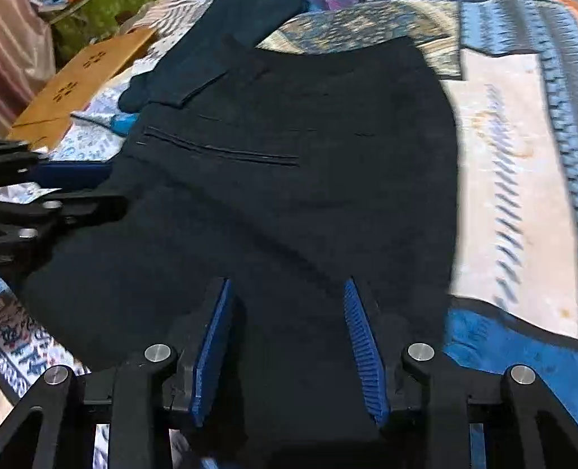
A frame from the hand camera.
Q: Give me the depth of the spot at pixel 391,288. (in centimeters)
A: Around 13.2 cm.
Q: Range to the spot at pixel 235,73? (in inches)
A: Around 9.1 in.
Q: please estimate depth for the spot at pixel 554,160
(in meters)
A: Around 0.214 m.
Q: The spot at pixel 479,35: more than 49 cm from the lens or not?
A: No.
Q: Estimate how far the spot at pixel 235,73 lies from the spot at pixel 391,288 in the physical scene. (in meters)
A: Around 0.188 m.
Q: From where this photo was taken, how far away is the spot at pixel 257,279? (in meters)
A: Around 0.142 m.
